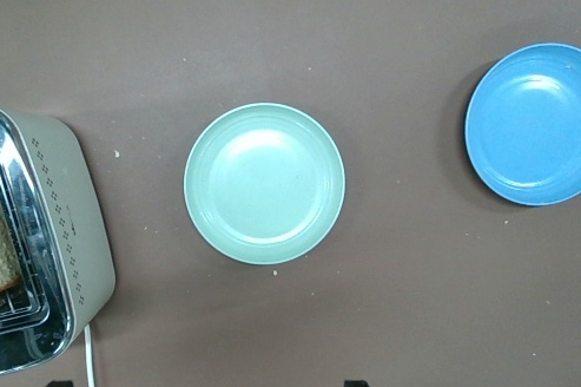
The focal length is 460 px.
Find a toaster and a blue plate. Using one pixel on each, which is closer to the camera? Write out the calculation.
Toaster: pixel (14, 329), depth ~ 41.9 cm
Blue plate: pixel (540, 106), depth ~ 57.3 cm
Depths: 41.9 < 57.3
Closer: toaster
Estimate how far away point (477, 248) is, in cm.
60.2
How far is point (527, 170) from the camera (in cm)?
58.0
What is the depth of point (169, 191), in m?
0.586
